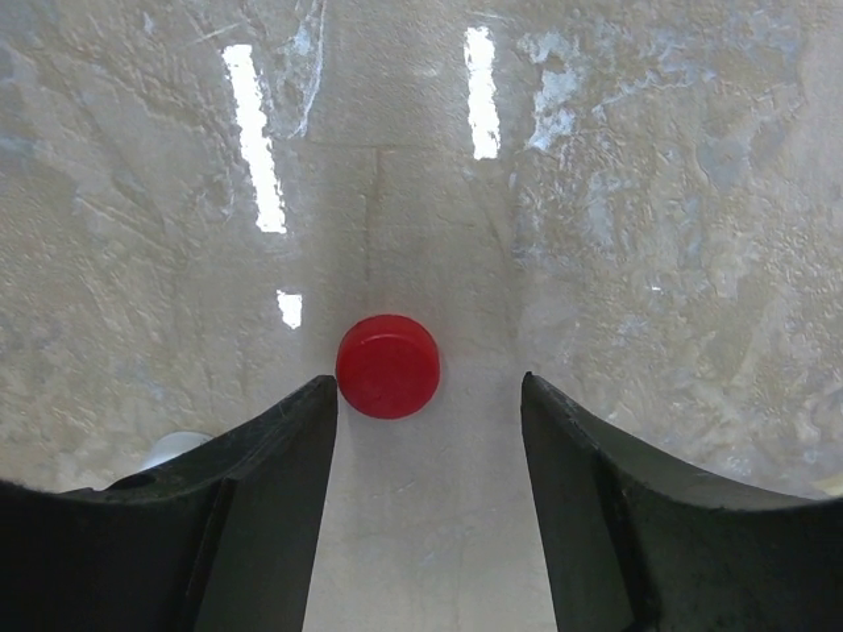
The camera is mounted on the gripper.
red cap position in the image = (387, 366)
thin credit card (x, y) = thin credit card not found
